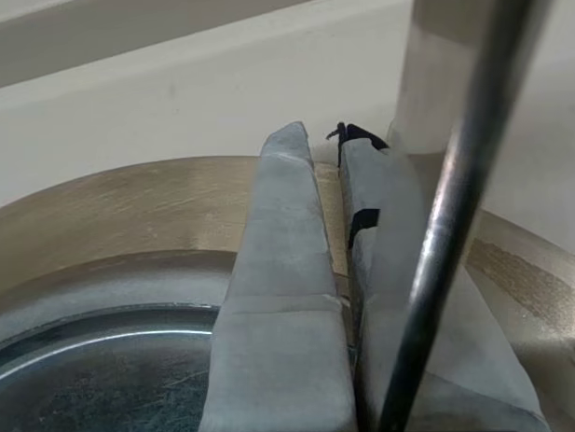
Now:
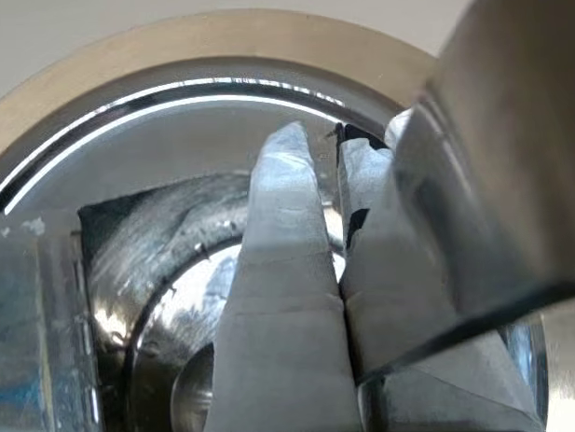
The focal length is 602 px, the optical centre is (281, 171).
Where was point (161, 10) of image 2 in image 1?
[32, 165]
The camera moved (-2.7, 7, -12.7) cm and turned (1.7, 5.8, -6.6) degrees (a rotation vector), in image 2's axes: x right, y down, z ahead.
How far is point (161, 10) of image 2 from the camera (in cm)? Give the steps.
Same point in image 1: (32, 165)
Lens distortion: small
Without the rotation = (32, 165) rotated by (-1.7, -5.8, 6.6) degrees = (-41, 149)
Parallax in x = -41 - 161 = -202 px
Pixels from centre = -41 - 281 = -322 px
Depth = (focal length * move right - pixels from centre * move ahead) / parallax = (602 * (-2.7) - (-322) * (-12.7)) / (-202) = (-1625.4 - 4089.4) / (-202) = -5714.8 / (-202) = 28.3 cm
